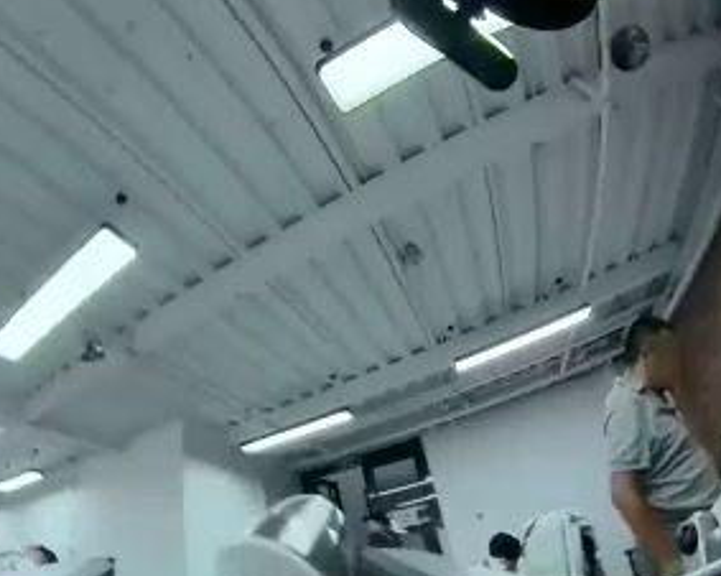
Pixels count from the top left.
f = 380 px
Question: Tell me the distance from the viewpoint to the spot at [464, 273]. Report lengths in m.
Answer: 3.092 meters from the camera.

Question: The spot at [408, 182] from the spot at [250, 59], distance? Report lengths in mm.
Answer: Roughly 981 millimeters in a straight line.

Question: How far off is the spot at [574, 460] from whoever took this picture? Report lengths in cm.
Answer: Around 425.3 centimeters.

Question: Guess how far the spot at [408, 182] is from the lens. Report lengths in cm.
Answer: Maybe 210.5 centimeters.

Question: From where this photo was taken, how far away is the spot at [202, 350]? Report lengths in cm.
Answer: It's 286.4 centimeters away.

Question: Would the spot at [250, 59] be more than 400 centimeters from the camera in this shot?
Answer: No.

